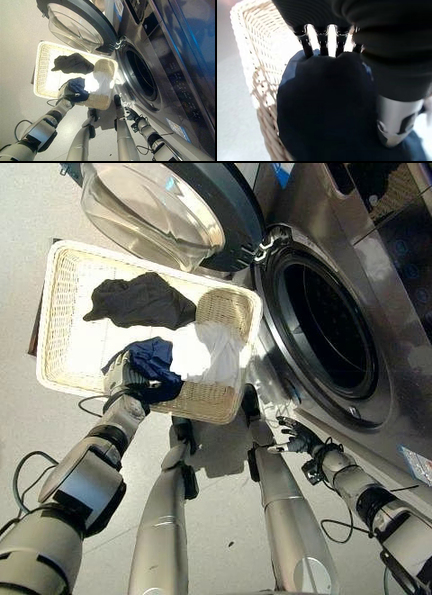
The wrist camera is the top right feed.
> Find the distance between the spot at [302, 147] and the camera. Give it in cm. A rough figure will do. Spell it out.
ten centimetres
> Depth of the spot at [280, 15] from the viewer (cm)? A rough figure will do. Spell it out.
twenty-three centimetres
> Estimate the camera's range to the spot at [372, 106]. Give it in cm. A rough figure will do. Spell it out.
ten centimetres
